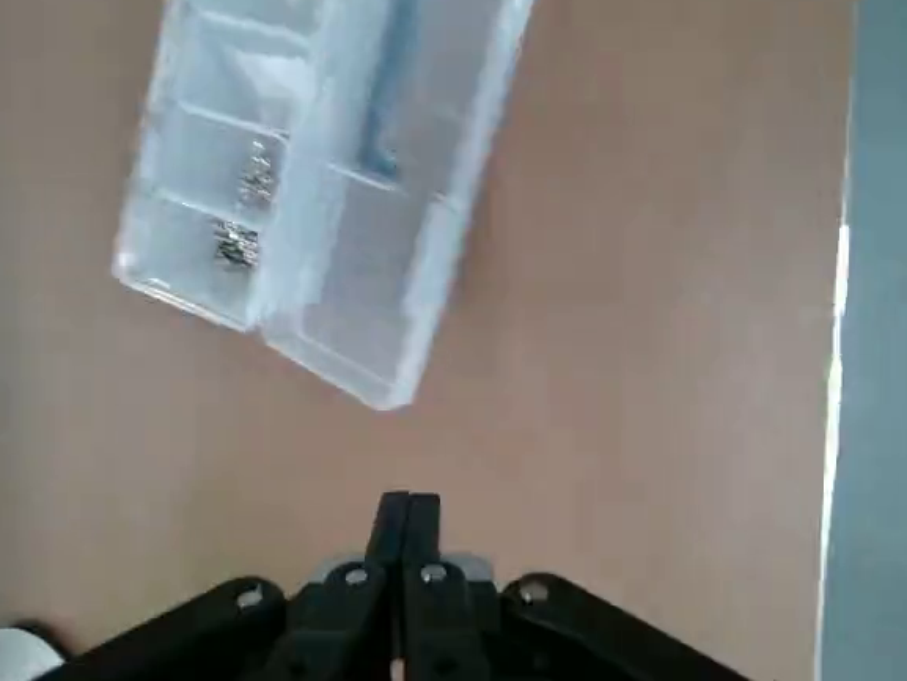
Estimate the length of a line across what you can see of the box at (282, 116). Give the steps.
True size ≈ 20.9 cm
Edges: (152, 79), (481, 173)
Size in pixels = √((481 - 152)² + (173 - 79)²) = 342 px
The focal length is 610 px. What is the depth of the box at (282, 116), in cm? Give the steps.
Depth = focal length · true size / size in pixels = 610 · 20.9 / 342 = 37.3 cm
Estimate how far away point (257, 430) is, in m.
0.486
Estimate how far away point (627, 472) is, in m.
0.396
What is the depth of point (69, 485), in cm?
55.8
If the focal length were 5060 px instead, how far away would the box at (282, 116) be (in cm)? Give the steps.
Depth = focal length · true size / size in pixels = 5060 · 20.9 / 342 = 309.2 cm
